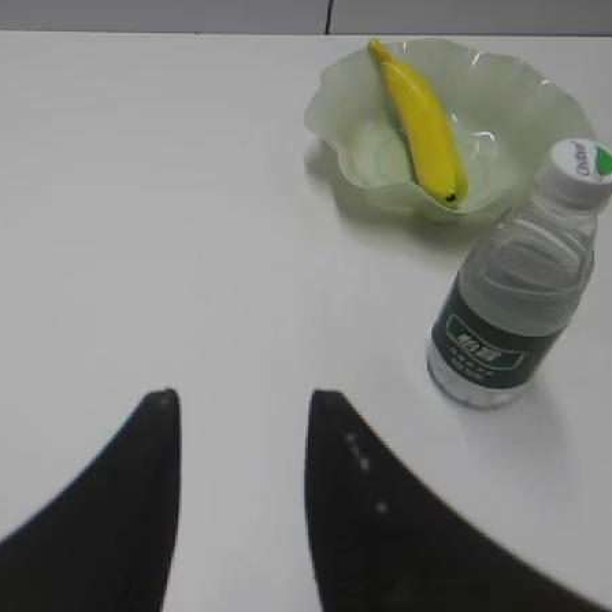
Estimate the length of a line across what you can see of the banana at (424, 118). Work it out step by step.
Physical size ≈ 3.5 cm
Endpoints: (400, 127), (444, 112)
Size in pixels = √((444 − 400)² + (127 − 112)²) = 46 px
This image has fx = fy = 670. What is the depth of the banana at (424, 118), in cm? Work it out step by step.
Distance = focal length × physical size / size in pixels = 670 × 3.5 / 46 = 51.0 cm
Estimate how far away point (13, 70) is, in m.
0.64
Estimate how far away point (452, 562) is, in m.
0.07
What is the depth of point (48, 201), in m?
0.52
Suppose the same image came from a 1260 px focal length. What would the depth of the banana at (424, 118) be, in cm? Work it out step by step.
Distance = focal length × physical size / size in pixels = 1260 × 3.5 / 46 = 95.9 cm
